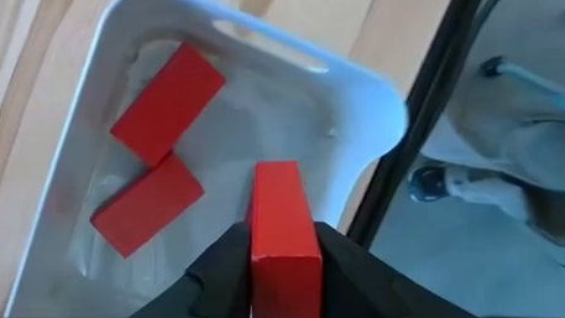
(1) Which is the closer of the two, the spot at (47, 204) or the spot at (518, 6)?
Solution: The spot at (47, 204) is in front.
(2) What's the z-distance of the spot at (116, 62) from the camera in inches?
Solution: It's about 7.9 in away.
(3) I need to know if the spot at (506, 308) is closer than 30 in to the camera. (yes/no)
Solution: No.
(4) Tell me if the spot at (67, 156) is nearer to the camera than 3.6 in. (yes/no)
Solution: No.
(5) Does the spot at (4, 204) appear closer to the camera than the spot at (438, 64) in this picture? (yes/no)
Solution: Yes.
